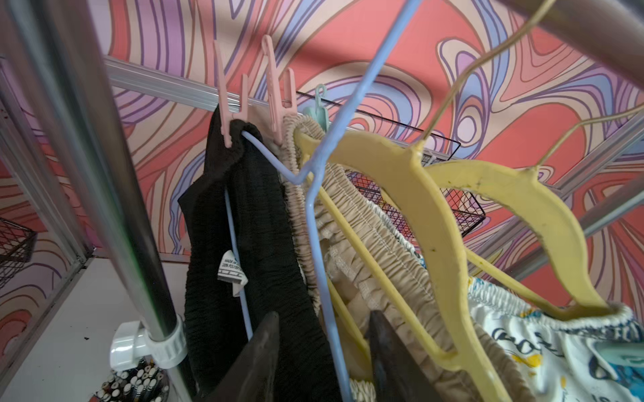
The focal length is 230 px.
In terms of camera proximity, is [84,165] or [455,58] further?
[455,58]

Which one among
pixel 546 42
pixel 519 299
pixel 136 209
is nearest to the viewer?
pixel 136 209

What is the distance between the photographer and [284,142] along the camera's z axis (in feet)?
0.56

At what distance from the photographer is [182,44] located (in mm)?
350

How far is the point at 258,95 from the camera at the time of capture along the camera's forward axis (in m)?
0.41

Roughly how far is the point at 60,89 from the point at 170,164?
0.49 meters

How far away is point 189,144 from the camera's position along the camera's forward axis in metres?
0.45

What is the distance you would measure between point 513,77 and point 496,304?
0.46 m

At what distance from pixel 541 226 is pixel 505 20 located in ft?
1.39

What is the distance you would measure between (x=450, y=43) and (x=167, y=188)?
2.088ft

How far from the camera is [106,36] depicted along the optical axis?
0.33m

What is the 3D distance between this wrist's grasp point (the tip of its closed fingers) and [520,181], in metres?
0.14

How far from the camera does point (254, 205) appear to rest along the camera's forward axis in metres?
0.16

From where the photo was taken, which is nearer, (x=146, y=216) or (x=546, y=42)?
(x=146, y=216)

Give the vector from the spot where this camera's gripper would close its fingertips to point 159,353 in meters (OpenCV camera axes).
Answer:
(-0.128, 0.063, 0.079)

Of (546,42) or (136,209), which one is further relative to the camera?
(546,42)

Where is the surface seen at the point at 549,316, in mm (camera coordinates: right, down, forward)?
(175, 86, 173)

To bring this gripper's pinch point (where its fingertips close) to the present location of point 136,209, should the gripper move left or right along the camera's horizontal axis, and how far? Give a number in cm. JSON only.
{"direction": "left", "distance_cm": 8.1}

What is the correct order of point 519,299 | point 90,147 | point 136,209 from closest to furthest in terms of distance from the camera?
point 90,147
point 136,209
point 519,299

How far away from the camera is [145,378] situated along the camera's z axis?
313 millimetres

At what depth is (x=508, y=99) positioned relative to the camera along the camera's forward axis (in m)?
0.47

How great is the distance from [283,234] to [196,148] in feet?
1.32

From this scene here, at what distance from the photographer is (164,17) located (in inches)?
12.86

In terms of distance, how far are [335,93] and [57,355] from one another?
27.93 inches

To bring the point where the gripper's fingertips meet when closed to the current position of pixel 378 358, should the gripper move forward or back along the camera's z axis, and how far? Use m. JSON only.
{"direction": "back", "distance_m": 0.019}

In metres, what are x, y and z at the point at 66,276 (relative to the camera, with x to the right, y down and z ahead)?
(-0.604, 0.173, 0.525)

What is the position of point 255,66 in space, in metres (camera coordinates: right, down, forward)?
(-0.116, -0.210, 0.381)
